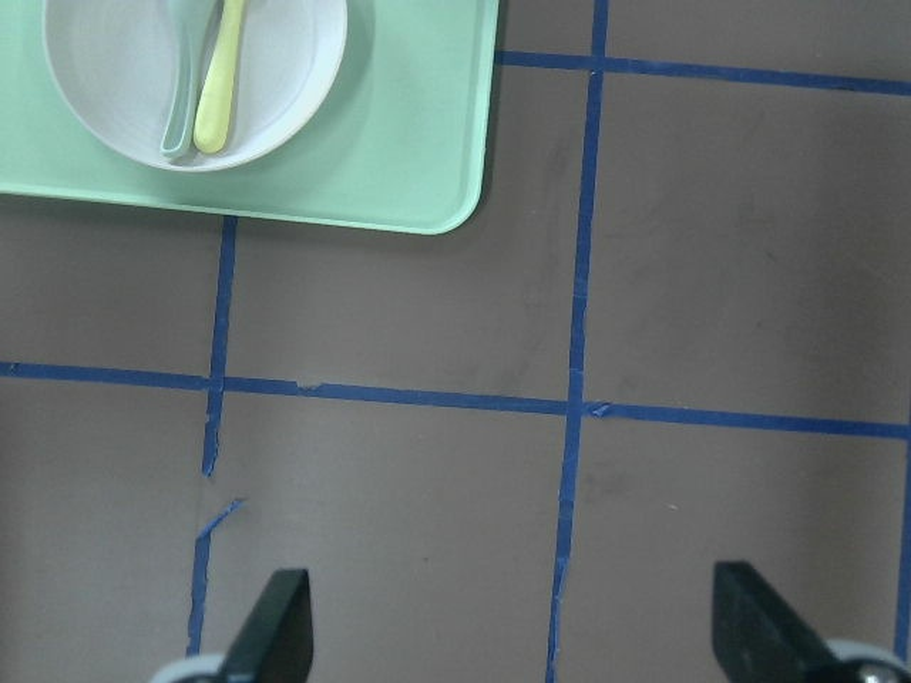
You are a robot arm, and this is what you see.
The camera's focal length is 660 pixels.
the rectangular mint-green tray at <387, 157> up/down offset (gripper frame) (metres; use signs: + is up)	0.154
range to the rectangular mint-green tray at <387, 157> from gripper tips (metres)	0.350
